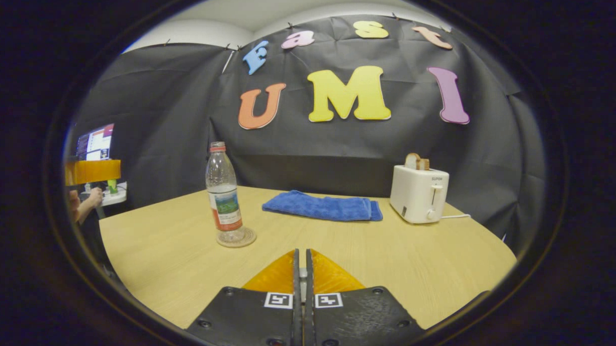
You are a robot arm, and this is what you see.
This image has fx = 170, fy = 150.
camera range to the folded blue towel at (323, 207): 20.6 inches.
proximity winner the round coaster at (236, 238) vs the white toaster at (419, 193): The round coaster.
Distance (the round coaster at (236, 238), the white toaster at (419, 193)): 18.6 inches.
distance from camera to pixel (272, 67): 30.2 inches.
pixel (336, 89) range from camera: 26.0 inches.
the folded blue towel at (323, 207) ↔ pixel (176, 126) distance: 43.5 inches.
farther from viewpoint pixel (370, 221) vs pixel (353, 80): Pixel (353, 80).
depth of pixel (379, 230): 14.5 inches.
